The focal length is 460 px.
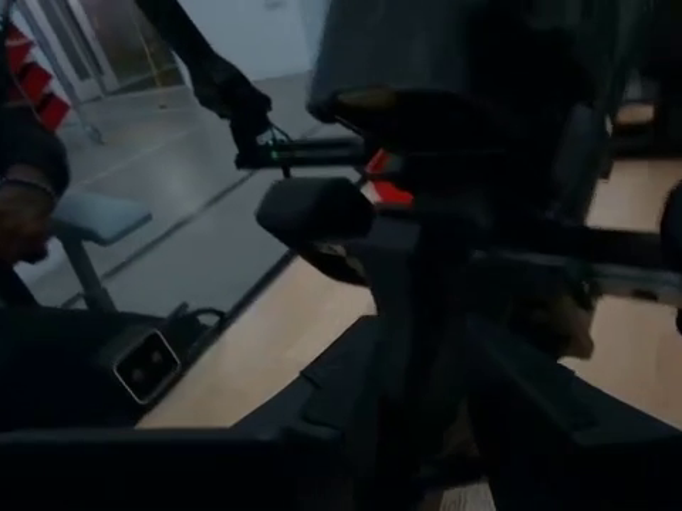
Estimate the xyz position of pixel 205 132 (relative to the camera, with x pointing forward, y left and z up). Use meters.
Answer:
(4.038, 1.141, 1.041)

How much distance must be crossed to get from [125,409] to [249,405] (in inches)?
3.57

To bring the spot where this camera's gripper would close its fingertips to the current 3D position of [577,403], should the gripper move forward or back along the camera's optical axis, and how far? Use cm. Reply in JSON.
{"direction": "back", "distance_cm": 4.5}

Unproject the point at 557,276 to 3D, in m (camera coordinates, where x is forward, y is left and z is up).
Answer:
(0.118, -0.057, -0.005)

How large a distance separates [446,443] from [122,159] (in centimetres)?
428.6

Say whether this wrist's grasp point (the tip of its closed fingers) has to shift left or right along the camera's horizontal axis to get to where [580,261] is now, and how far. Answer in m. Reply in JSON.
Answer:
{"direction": "right", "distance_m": 0.045}

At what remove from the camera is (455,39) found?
96mm

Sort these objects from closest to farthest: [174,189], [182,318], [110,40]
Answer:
1. [182,318]
2. [174,189]
3. [110,40]

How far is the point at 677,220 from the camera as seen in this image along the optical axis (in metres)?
0.10

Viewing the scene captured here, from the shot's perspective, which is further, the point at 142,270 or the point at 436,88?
the point at 142,270

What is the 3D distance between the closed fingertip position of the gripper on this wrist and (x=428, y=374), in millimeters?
34

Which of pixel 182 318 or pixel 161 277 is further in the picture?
pixel 161 277

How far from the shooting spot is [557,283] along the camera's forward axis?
11.8 cm

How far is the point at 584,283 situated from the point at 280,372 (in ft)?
0.89

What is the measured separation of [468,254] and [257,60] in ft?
17.31

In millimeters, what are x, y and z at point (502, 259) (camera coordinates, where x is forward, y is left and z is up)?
(132, -47, -1)

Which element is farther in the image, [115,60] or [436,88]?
[115,60]

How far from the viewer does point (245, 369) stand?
369mm

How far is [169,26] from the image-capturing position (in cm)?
64.7

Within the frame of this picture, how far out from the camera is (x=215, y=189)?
2.89 meters

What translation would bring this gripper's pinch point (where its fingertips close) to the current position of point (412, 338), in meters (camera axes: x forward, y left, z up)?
(0.032, -0.002, -0.006)

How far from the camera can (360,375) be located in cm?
7.4

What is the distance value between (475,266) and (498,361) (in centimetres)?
5.6

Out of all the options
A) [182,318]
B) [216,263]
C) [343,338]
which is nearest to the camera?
[343,338]

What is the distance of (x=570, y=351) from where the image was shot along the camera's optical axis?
0.458 feet

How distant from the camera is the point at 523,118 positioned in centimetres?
11.0

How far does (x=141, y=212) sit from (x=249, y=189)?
6.825 feet
